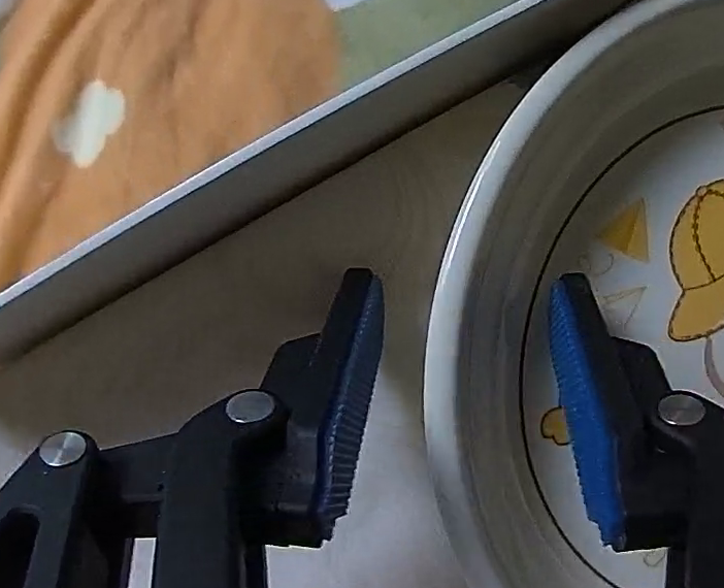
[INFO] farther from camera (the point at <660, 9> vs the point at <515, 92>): the point at <515, 92>
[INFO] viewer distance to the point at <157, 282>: 138 millimeters
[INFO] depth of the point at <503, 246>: 121 millimeters
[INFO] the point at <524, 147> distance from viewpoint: 114 millimeters
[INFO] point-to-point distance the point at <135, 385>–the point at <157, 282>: 24 millimeters
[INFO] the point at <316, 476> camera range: 80 millimeters
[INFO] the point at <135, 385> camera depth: 138 millimeters
